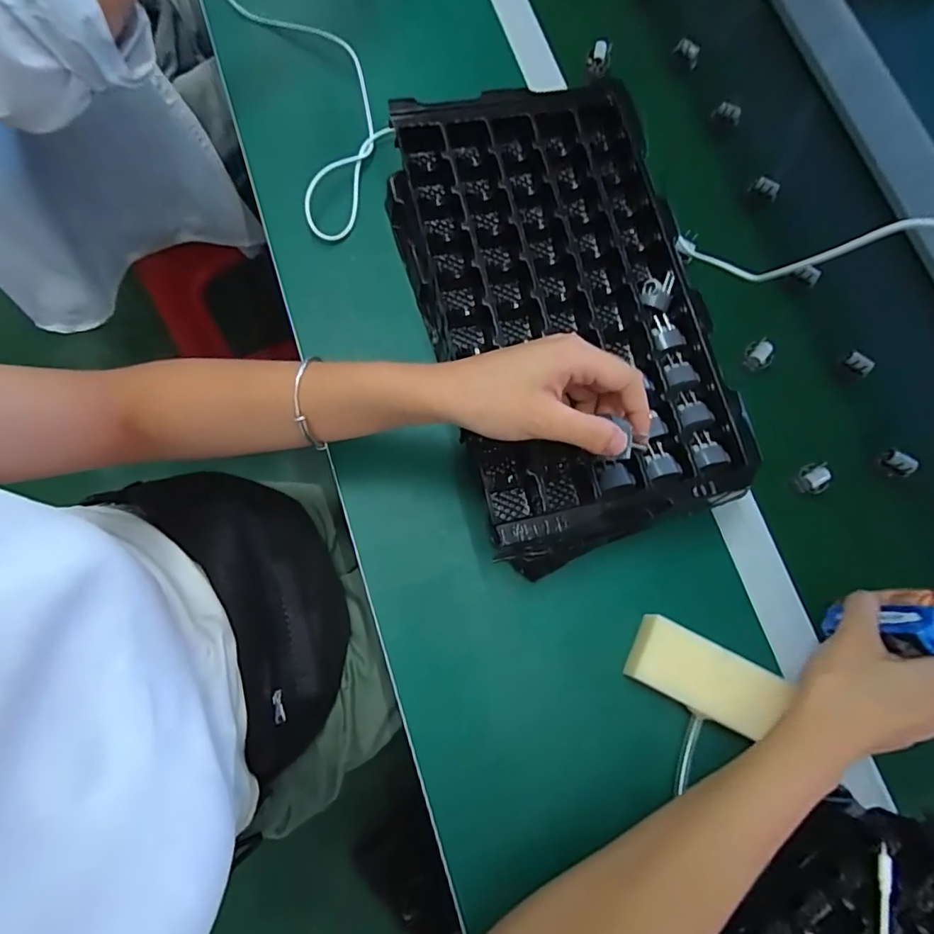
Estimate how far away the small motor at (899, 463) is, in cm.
48.0
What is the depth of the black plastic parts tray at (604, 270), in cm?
42.9
